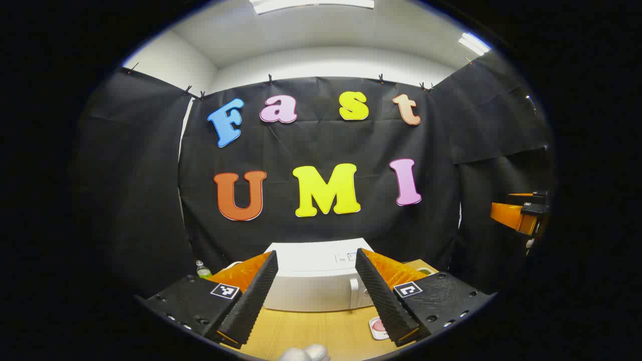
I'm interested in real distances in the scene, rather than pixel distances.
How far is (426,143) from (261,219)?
3.495 ft

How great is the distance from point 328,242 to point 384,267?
0.540 m

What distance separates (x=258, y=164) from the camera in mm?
793

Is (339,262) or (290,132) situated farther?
(290,132)

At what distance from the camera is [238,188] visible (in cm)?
76.0

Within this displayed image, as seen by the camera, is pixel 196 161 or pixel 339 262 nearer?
pixel 339 262

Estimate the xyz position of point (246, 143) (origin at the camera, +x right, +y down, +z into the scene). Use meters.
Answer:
(-0.398, -0.243, 0.793)

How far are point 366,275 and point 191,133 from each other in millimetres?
1117

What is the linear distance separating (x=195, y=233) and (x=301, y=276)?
2.413 feet

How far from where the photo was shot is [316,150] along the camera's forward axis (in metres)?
0.825

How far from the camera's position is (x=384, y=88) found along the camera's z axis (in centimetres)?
85.8

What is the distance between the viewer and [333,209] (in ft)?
2.642

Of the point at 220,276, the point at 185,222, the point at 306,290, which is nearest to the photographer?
the point at 220,276

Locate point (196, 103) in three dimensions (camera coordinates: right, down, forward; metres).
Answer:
(-0.844, -0.620, 0.730)

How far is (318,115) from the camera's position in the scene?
832mm

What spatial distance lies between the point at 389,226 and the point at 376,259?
0.788m

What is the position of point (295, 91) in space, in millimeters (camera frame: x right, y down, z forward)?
(-144, -638, 834)

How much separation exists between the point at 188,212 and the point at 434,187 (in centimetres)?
142.3

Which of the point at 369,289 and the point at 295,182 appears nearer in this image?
the point at 369,289

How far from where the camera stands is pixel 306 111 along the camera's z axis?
82.9cm

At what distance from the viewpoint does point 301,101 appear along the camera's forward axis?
830 mm

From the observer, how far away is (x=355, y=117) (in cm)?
84.1

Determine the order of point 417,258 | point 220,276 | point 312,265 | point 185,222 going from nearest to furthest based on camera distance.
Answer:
point 220,276, point 312,265, point 185,222, point 417,258
